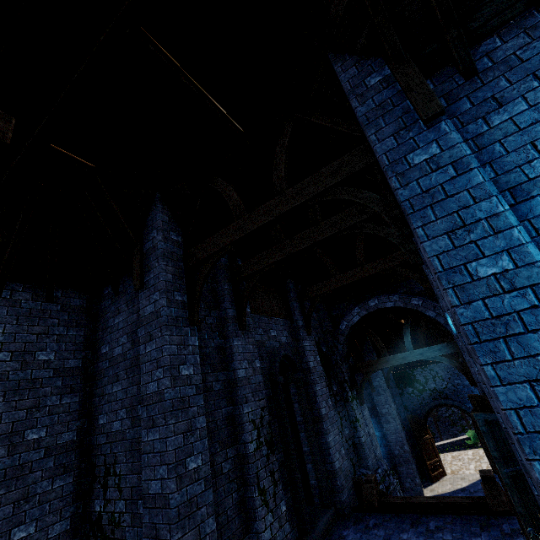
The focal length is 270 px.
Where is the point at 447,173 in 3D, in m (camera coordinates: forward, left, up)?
(3.00, -1.97, 1.07)

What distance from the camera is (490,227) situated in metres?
2.67

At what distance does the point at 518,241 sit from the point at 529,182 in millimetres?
800

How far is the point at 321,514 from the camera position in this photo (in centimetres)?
701

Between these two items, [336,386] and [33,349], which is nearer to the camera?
[33,349]

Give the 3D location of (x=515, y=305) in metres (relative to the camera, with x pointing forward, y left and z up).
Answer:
(2.44, -2.21, -0.32)

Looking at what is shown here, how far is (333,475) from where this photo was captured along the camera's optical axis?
812 cm

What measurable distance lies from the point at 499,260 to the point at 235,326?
215 inches

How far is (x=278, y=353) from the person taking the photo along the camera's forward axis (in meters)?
8.22

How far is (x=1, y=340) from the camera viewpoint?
5.62 meters

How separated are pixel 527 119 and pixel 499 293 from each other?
2.02m

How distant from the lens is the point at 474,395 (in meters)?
6.48

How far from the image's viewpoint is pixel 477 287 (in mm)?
2619

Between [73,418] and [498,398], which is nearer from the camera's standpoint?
[498,398]

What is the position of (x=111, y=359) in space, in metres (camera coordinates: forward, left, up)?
(6.34, 3.72, -2.11)

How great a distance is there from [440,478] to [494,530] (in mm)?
12763

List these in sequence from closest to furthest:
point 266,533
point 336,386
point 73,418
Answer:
point 266,533 < point 73,418 < point 336,386

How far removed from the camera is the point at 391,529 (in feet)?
22.2

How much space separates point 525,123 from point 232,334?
612 centimetres

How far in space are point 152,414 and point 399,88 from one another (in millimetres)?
6317

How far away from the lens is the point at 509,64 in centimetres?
317

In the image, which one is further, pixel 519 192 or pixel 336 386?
pixel 336 386

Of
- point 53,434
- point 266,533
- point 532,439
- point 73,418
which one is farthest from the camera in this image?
point 73,418
